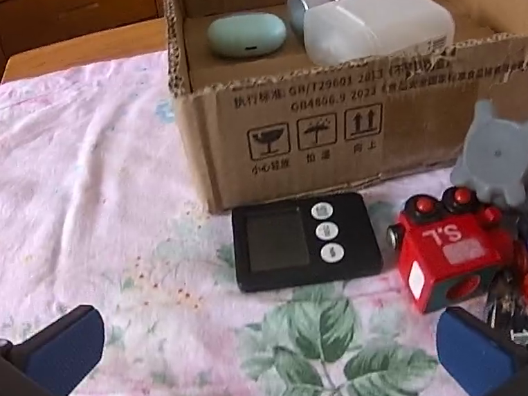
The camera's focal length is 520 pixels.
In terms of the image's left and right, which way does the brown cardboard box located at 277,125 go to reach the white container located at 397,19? right
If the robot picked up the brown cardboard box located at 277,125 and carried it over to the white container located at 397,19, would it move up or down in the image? up
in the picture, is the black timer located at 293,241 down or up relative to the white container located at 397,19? down
